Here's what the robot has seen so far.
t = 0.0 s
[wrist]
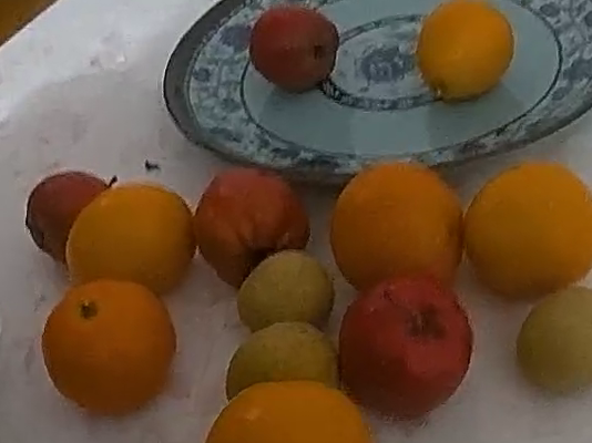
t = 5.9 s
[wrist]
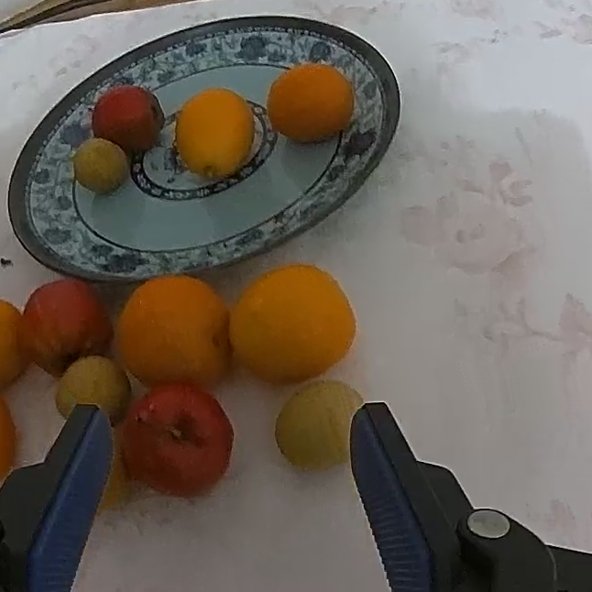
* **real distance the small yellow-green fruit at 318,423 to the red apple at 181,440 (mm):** 35
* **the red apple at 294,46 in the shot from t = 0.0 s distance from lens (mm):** 229
